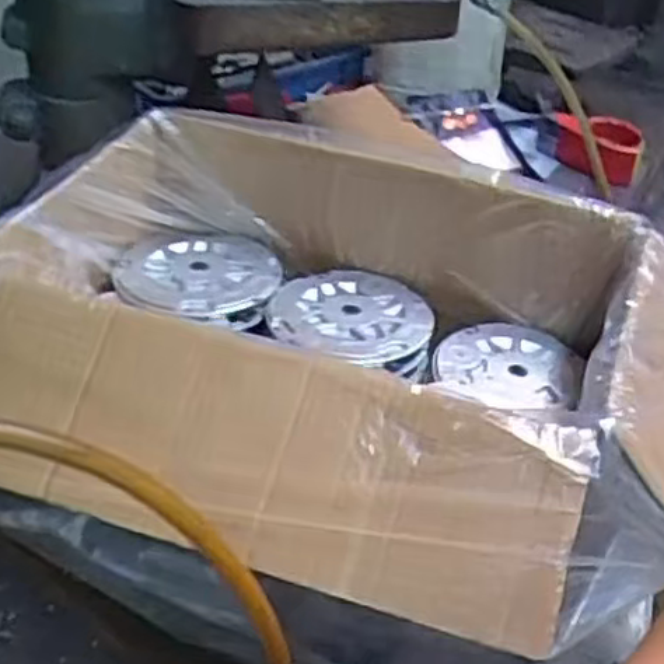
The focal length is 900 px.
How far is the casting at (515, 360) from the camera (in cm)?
75.7
